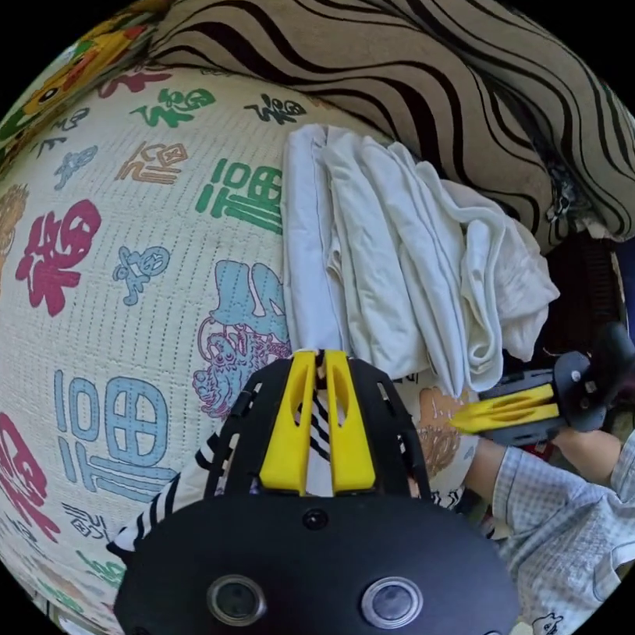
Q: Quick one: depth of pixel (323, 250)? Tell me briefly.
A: 217 millimetres, roughly.
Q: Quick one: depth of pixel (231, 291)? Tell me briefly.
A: The depth is 211 millimetres.
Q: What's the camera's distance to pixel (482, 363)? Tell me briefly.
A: Its depth is about 178 millimetres.
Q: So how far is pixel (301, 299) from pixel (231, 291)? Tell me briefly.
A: My estimate is 72 millimetres.
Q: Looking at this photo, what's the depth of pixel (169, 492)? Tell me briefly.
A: 150 millimetres, roughly.
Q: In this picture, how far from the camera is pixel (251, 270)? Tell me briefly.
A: Approximately 221 millimetres.
